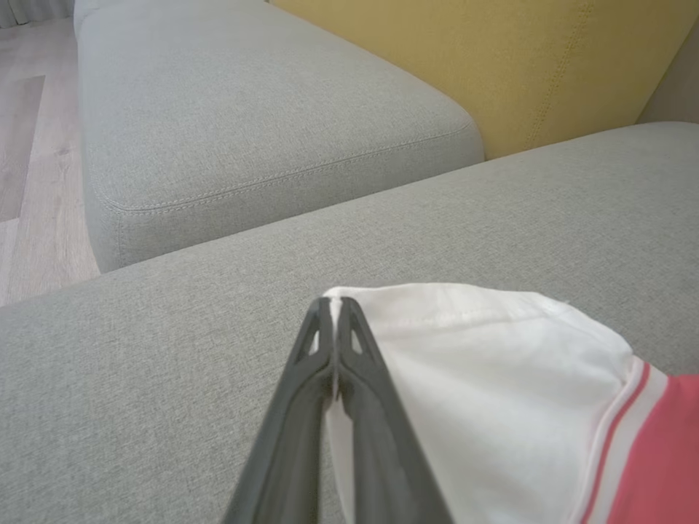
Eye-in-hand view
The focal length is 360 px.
depth at the yellow backrest at <522, 65> = 0.530 m.
camera-nearest of the surface at <654, 276> and the surface at <205, 458> = The surface at <205, 458>.
more remote of the surface at <53, 20> and the surface at <467, 50> = The surface at <53, 20>.
depth of the surface at <117, 143> = 0.434 m.
